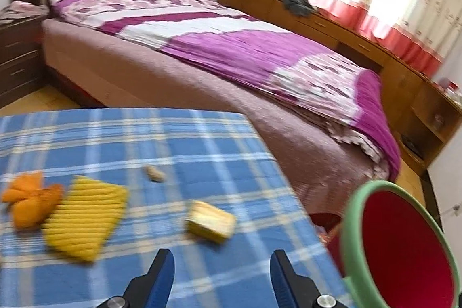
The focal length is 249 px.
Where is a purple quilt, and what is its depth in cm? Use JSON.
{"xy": [228, 58], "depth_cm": 74.9}
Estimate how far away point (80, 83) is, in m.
1.00
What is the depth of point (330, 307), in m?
0.07
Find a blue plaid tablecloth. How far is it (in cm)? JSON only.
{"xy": [83, 284], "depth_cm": 16.6}
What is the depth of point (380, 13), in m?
1.97
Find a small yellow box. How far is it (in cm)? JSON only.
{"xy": [212, 226], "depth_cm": 22.2}
